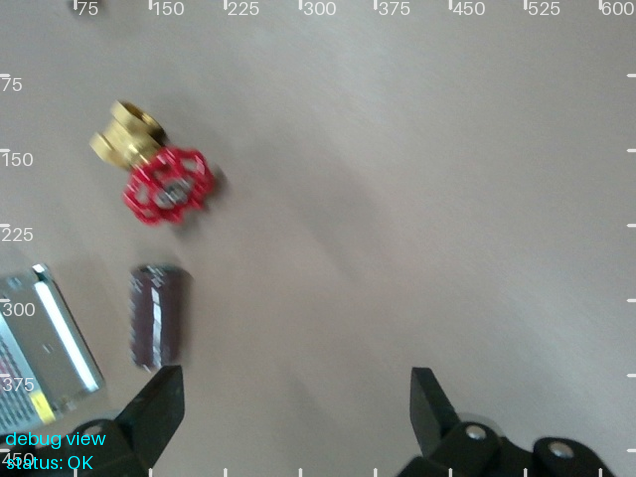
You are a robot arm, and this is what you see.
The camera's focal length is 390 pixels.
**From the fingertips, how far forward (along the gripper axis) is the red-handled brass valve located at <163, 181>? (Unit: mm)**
48

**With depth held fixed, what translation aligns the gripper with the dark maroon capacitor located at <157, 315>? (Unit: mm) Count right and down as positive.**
-92, -10

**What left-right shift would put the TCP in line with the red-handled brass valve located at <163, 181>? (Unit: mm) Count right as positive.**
-74

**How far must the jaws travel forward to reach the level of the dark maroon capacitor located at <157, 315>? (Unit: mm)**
77

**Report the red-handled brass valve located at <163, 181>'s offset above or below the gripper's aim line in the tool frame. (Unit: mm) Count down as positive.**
-90

